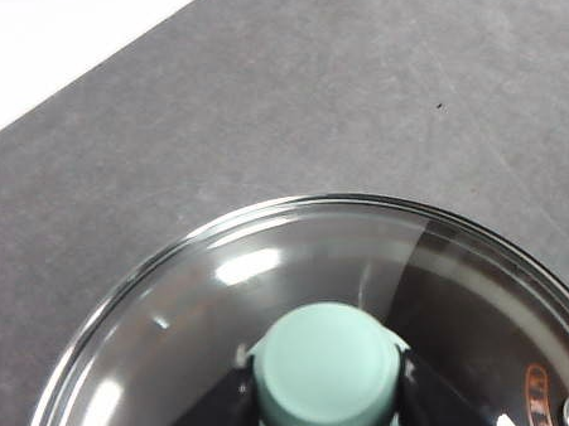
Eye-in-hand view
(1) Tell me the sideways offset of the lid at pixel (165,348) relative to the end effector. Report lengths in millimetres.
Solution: Left: 51 millimetres
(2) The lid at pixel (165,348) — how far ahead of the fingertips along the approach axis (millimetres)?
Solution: 50 millimetres
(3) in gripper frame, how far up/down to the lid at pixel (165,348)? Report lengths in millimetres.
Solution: Down: 25 millimetres
